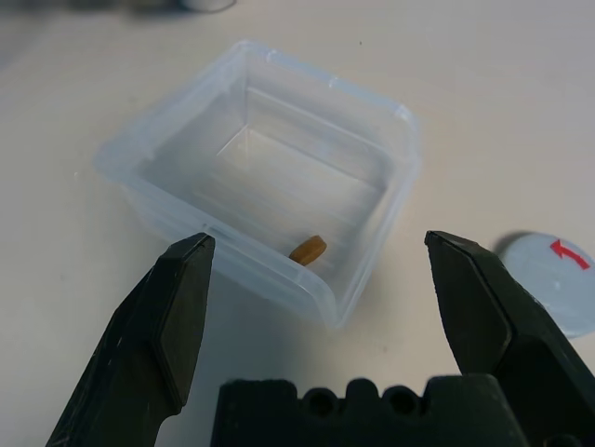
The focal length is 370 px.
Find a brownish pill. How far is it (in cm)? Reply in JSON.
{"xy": [309, 250], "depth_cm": 18.1}
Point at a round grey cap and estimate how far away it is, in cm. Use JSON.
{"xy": [549, 290], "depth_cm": 17.9}
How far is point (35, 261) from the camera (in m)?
0.19
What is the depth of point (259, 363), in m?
0.17
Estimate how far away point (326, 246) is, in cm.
19.0
